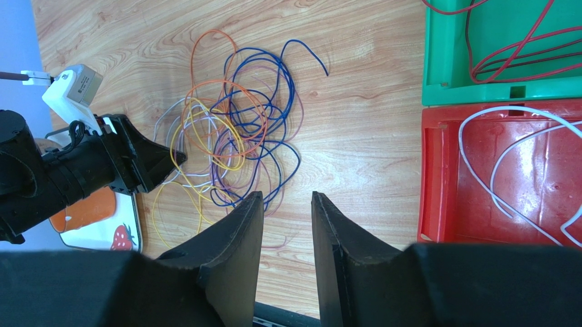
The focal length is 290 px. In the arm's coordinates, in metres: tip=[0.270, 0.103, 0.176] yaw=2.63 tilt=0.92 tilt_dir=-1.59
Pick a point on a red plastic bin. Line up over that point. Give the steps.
Red plastic bin: pixel (538, 177)
Going straight down, the gripper lands at: (376, 164)
Offset right in the image ≈ 0.124 m
Offset up in the image ≈ -0.004 m
Image right, in the arm's axes = (cos(yaw), sin(yaw)) = (cos(2.63), sin(2.63)) = (-0.872, 0.490)
Image up, in the arm's axes = (-sin(yaw), cos(yaw)) = (-0.490, -0.872)
Move = offset right * image right + offset up * image up = 0.124 * (-0.872, 0.490) + (-0.004) * (-0.490, -0.872) = (-0.106, 0.064) m
New position = tip + move = (0.270, 0.103) + (-0.106, 0.064) = (0.164, 0.167) m
Distance to move = sqrt((-0.106)^2 + 0.064^2) = 0.124 m
Lined up before the move (within 0.02 m)? 0.124 >= 0.02, so no
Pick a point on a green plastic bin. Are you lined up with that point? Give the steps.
Green plastic bin: pixel (504, 18)
Going straight down, the gripper lands at: (376, 164)
Offset right in the image ≈ 0.096 m
Offset up in the image ≈ 0.116 m
Image right, in the arm's axes = (cos(yaw), sin(yaw)) = (cos(2.63), sin(2.63)) = (-0.872, 0.490)
Image up, in the arm's axes = (-sin(yaw), cos(yaw)) = (-0.490, -0.872)
Move = offset right * image right + offset up * image up = 0.096 * (-0.872, 0.490) + 0.116 * (-0.490, -0.872) = (-0.141, -0.054) m
New position = tip + move = (0.270, 0.103) + (-0.141, -0.054) = (0.129, 0.049) m
Distance to move = sqrt((-0.141)^2 + (-0.054)^2) = 0.151 m
Lined up (within 0.02 m)? 0.151 >= 0.02, so no
